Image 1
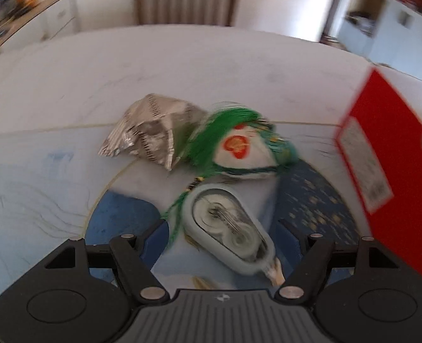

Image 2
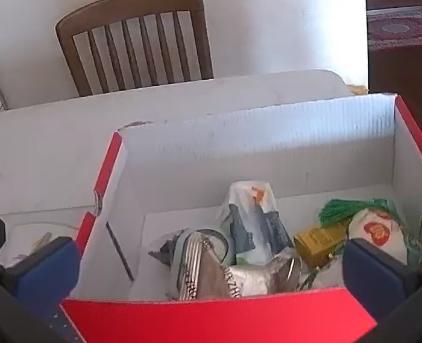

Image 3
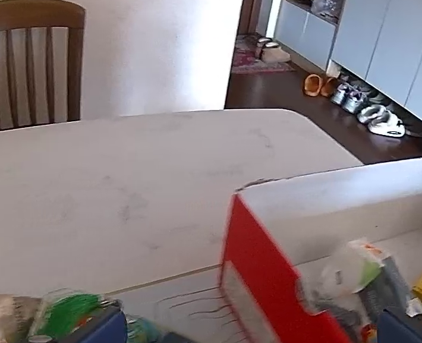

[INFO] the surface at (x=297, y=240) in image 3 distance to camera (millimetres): 406
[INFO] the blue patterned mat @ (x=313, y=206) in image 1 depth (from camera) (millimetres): 206
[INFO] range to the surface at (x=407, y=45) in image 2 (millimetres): 2452
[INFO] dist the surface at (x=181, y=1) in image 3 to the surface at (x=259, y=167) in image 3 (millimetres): 881
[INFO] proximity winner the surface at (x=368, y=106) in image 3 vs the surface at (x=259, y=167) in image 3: surface at (x=259, y=167) in image 3
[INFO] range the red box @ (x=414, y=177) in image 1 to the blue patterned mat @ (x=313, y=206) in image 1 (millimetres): 100
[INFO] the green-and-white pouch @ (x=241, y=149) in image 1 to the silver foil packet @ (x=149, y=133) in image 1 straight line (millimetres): 77
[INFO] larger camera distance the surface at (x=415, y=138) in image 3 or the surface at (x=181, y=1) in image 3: surface at (x=415, y=138) in image 3
